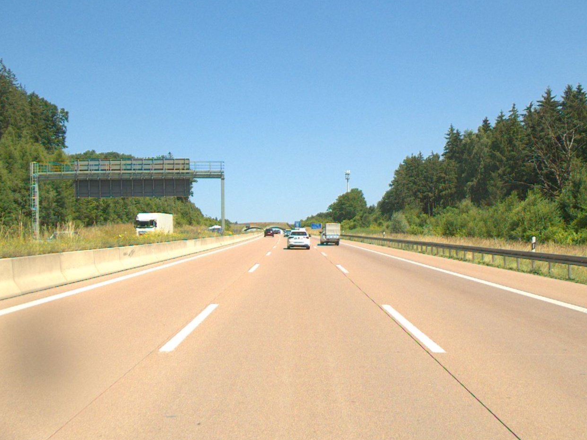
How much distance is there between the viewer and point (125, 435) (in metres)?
5.76

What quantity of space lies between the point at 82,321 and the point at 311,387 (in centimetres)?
641

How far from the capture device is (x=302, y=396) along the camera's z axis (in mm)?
7131

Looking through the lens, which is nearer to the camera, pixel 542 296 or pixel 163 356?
pixel 163 356

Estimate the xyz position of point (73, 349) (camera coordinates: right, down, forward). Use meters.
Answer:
(-2.77, 1.56, 9.71)

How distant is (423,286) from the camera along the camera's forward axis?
68.0 ft

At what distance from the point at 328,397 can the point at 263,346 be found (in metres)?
3.10

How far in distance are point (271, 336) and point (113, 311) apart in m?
4.51

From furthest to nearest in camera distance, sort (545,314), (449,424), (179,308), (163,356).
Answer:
(179,308), (545,314), (163,356), (449,424)

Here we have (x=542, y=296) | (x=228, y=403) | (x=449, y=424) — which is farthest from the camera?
(x=542, y=296)

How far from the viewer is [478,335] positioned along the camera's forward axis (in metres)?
11.1

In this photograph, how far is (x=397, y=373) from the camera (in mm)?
8109

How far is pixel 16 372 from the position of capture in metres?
8.18

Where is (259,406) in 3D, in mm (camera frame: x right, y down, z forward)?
(-294, 1537, 6632)

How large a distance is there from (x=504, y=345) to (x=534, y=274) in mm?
16975

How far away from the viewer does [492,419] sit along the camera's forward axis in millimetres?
6174

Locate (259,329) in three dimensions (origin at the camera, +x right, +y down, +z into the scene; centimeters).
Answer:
(-51, 160, 1169)

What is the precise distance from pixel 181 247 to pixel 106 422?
123 ft

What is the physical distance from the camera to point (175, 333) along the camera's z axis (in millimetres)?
11288

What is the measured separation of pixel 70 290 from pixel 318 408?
45.0ft

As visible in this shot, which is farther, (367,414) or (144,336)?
(144,336)

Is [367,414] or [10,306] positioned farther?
[10,306]

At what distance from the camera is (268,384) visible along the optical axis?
25.0ft
